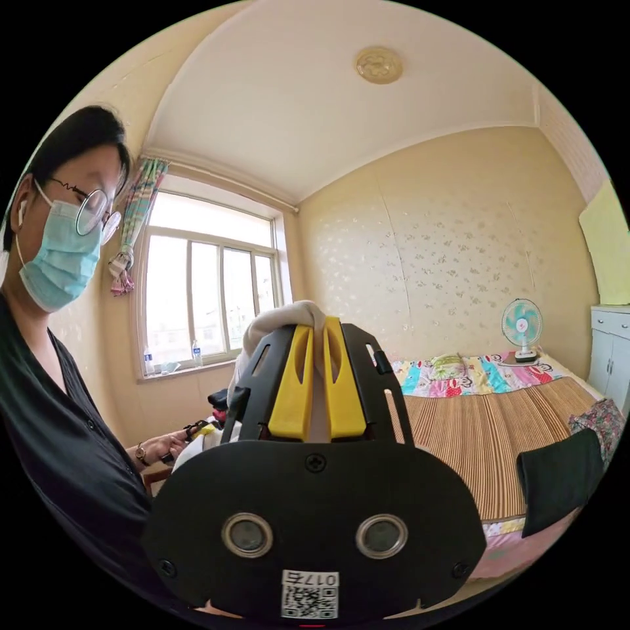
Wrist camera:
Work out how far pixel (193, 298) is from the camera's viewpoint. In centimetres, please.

184.0 centimetres

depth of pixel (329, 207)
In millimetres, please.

2545 millimetres

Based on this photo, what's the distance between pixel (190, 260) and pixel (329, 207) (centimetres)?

214.2 centimetres

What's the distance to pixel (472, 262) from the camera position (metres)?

1.470 metres

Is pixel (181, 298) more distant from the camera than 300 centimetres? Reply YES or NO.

NO

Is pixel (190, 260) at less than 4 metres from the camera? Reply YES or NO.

YES

